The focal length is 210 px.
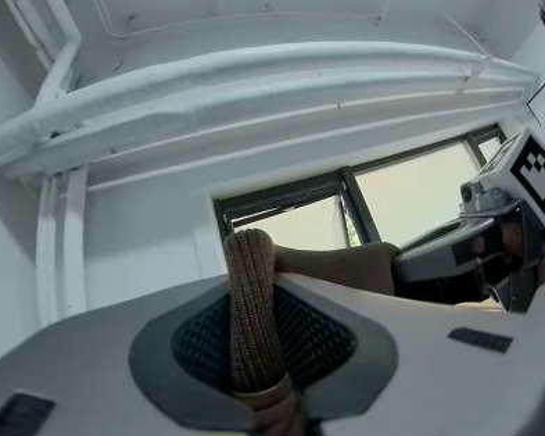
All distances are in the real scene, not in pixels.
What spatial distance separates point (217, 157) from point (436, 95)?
1.86 metres

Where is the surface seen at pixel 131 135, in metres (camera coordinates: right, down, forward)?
(-0.600, -0.329, 0.722)

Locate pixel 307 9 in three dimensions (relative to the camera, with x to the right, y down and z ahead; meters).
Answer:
(0.372, -1.918, 1.355)

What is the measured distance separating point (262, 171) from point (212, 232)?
1.352 feet

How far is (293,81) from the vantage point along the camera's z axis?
83.1cm

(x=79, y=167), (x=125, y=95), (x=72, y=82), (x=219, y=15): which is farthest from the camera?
(x=219, y=15)

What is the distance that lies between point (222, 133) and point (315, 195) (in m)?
0.73

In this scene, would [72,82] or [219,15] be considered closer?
[72,82]

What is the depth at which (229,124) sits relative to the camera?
0.87 meters

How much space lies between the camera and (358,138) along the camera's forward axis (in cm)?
121.5

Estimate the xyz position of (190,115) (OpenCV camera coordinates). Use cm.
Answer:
(-34.5, -42.1, 76.6)

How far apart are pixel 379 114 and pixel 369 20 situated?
1.35m

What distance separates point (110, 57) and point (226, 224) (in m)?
1.58

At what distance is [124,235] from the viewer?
95.2cm

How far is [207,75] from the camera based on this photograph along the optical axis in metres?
0.59

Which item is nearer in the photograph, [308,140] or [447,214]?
[308,140]

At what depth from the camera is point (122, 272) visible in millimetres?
913

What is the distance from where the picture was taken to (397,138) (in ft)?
4.13

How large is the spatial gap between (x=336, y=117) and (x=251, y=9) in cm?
130.1

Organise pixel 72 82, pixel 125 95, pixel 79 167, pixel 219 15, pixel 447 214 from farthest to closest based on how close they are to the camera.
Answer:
pixel 447 214 > pixel 219 15 > pixel 72 82 > pixel 79 167 > pixel 125 95

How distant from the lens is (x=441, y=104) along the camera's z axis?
4.604ft

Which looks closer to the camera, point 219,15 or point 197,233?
point 197,233

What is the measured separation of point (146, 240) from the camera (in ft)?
3.15
